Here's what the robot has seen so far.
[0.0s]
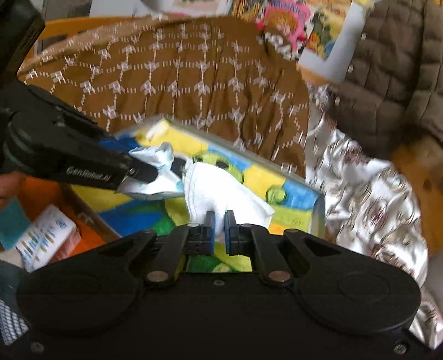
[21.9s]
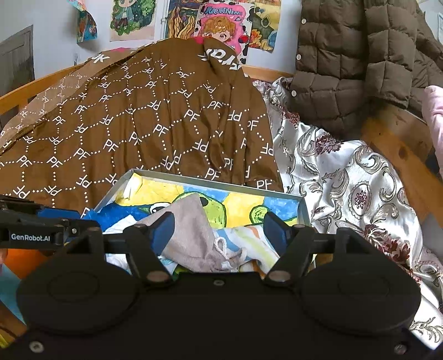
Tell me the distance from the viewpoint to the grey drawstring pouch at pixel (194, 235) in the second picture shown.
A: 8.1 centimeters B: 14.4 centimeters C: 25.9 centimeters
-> C: 25.9 centimeters
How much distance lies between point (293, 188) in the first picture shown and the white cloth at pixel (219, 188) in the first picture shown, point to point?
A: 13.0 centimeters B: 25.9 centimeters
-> B: 25.9 centimeters
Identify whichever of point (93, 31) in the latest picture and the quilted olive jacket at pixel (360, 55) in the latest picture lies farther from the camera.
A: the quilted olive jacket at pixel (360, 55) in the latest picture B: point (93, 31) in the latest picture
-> B: point (93, 31) in the latest picture
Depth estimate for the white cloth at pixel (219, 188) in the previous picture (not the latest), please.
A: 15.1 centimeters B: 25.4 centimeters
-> A: 15.1 centimeters
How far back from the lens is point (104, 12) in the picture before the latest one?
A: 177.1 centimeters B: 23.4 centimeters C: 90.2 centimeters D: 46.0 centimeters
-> C: 90.2 centimeters
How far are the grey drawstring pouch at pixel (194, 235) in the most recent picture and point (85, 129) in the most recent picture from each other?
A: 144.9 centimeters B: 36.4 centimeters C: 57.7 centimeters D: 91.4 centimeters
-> B: 36.4 centimeters
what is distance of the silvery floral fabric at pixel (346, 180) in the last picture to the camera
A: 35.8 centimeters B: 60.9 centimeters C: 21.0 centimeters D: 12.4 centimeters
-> A: 35.8 centimeters
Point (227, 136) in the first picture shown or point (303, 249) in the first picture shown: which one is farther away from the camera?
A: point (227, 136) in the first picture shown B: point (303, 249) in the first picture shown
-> A: point (227, 136) in the first picture shown
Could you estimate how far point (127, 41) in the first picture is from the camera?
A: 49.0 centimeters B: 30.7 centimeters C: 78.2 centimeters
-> A: 49.0 centimeters
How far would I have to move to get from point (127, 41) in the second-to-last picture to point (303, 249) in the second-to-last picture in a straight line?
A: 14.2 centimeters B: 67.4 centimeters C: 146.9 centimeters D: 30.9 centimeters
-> B: 67.4 centimeters
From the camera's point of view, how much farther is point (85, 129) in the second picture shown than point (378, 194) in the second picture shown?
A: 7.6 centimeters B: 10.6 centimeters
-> A: 7.6 centimeters
